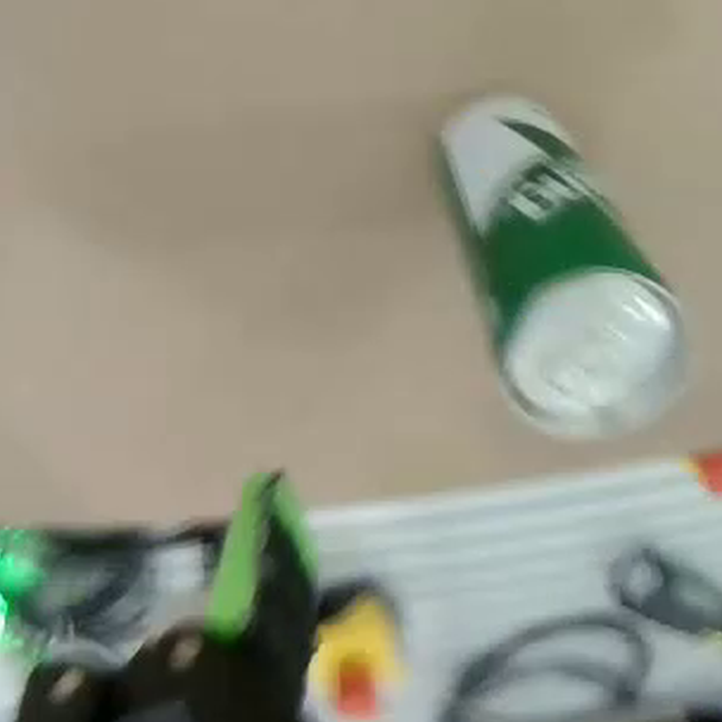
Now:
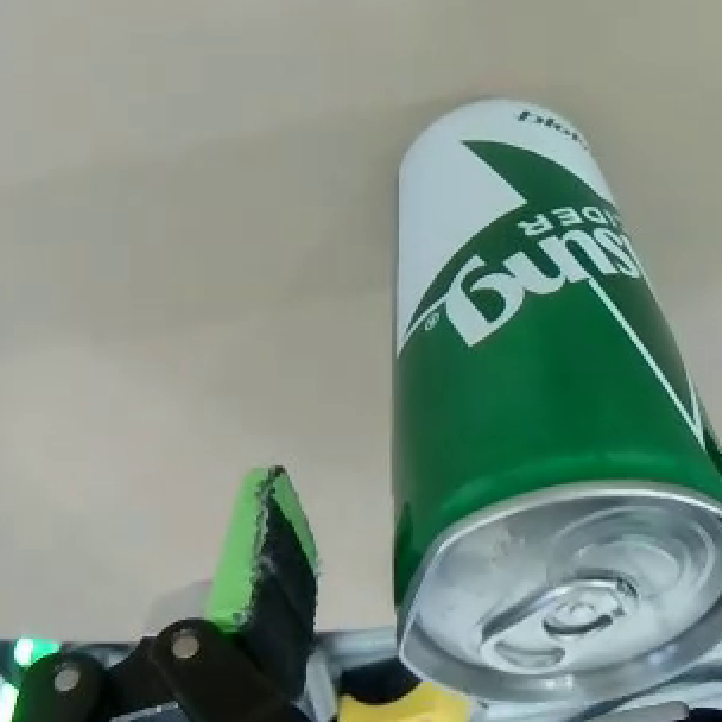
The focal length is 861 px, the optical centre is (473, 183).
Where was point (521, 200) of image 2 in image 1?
[543, 153]
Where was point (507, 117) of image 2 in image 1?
[510, 105]
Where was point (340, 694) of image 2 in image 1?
hidden
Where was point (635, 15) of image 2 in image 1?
[593, 49]
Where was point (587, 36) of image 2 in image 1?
[561, 60]
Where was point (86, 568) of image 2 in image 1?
[117, 441]
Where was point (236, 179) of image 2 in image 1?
[315, 130]
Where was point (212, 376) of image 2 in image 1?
[264, 275]
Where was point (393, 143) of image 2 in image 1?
[426, 117]
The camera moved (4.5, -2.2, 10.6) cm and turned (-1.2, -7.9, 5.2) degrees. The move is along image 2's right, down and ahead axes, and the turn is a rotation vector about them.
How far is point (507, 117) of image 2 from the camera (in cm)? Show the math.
In image 1: (510, 105)
Lens distortion: small
With the camera's turn undone = (510, 105) rotated by (1.2, 7.9, -5.2) degrees = (622, 77)
Parallax in x = 622 - 507 = 115 px
Pixels from centre = 622 - 473 = 149 px
Depth = (focal length * move right - pixels from centre * move ahead) / parallax = (861 * 4.5 - 149 * 10.6) / 115 = (3874.5 - 1579.4) / 115 = 2295.1 / 115 = 20.0 cm
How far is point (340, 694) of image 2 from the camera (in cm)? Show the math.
In image 1: hidden, so can't triangulate
Estimated depth: about 51.5 cm
